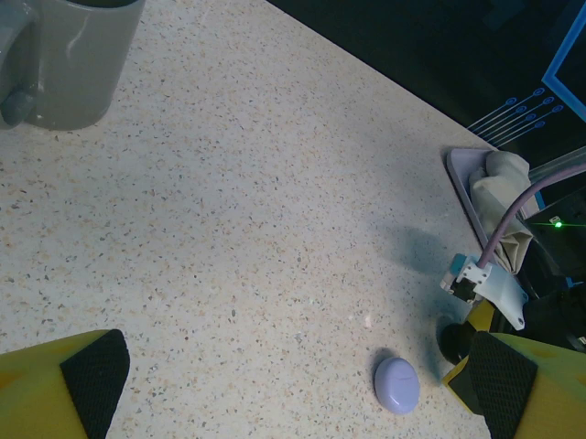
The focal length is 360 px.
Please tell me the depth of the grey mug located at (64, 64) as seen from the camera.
196 millimeters.

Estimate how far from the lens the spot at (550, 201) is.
816 millimeters.

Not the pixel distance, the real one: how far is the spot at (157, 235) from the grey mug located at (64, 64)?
125 millimeters.

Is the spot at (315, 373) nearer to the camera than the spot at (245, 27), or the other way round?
The spot at (315, 373).

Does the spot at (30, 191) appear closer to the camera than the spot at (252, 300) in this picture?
Yes.

